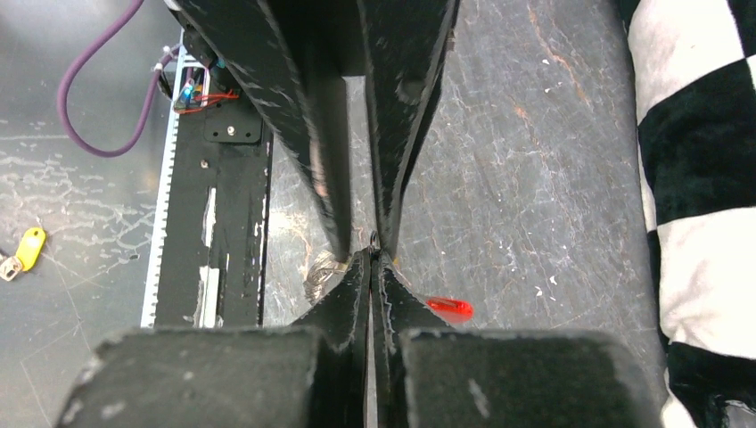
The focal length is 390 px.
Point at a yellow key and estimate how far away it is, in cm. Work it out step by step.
Location: (32, 241)
Opposite edges: (22, 265), (39, 227)
Size in pixels = sqrt((39 - 22)^2 + (265 - 227)^2) = 42 px
Real size ≈ 4.3 cm
Depth = focal length * real size / size in pixels = 390 * 4.3 / 42 = 39.9 cm
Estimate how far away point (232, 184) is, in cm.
46.8
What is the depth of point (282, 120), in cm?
11.5
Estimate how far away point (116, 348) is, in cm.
3.3
